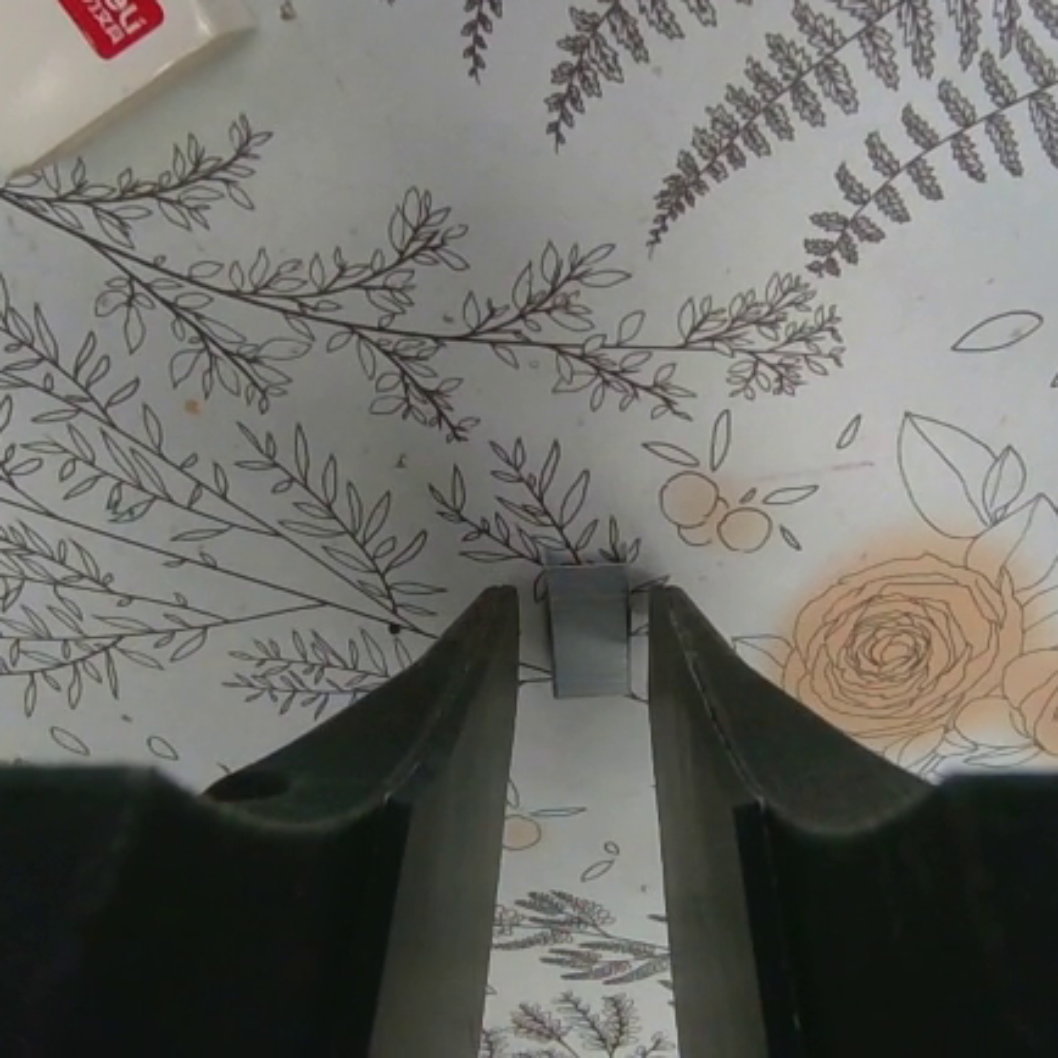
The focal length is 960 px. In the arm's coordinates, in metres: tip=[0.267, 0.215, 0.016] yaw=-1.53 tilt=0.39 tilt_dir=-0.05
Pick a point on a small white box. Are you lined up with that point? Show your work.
Small white box: pixel (40, 3)
Spot straight below the gripper: (581, 598)
Gap right in the picture ~ -0.054 m
Gap up in the picture ~ 0.084 m
Picture right, in the arm's axes = (cos(yaw), sin(yaw)) = (cos(-1.53), sin(-1.53)) = (0.041, -0.999)
Picture up, in the arm's axes = (-sin(yaw), cos(yaw)) = (0.999, 0.041)
Move = gap right * picture right + gap up * picture up = -0.054 * (0.041, -0.999) + 0.084 * (0.999, 0.041) = (0.082, 0.057) m
Target = tip + move = (0.267, 0.215) + (0.082, 0.057) = (0.349, 0.272) m
Distance to move = sqrt(0.082**2 + 0.057**2) = 0.100 m
Lined up (within 0.02 m)? 0.100 >= 0.02, so no
